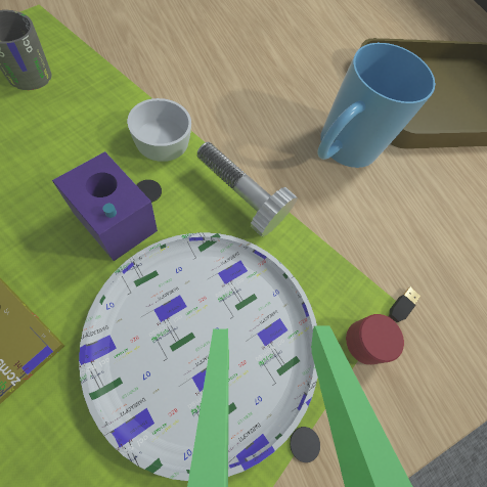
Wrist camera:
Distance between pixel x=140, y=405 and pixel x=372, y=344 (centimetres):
18.2 cm
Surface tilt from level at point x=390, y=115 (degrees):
89 deg
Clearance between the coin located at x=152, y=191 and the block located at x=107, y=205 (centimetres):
0.6 cm
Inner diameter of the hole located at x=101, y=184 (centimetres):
2.3 cm
